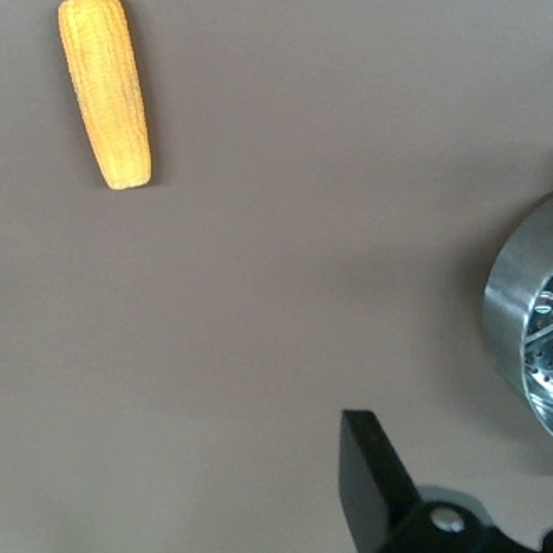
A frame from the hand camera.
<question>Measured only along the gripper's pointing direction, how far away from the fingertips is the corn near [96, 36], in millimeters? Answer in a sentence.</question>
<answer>The corn is 340 mm ahead.</answer>
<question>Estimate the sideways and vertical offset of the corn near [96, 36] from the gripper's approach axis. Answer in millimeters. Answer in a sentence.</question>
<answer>You'd move 63 mm to the left and 136 mm up.</answer>
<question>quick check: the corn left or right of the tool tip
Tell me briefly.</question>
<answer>Looks like left.</answer>
